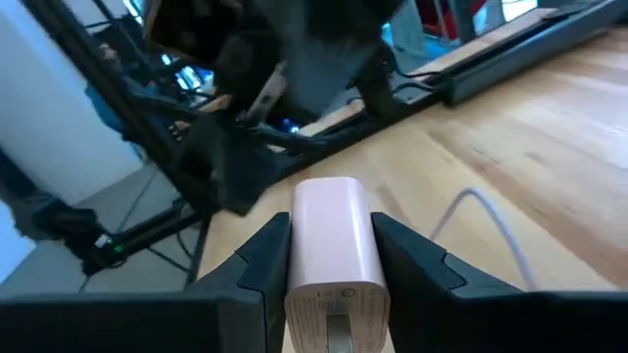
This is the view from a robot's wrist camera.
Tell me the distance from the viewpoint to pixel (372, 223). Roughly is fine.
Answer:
10 cm.
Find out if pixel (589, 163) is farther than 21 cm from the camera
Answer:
Yep.
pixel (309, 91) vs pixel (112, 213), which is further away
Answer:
Pixel (112, 213).
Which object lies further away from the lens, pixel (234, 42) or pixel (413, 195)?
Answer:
Pixel (413, 195).
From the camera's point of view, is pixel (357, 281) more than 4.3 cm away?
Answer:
Yep.
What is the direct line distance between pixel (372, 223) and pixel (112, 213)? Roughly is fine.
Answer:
389 cm.
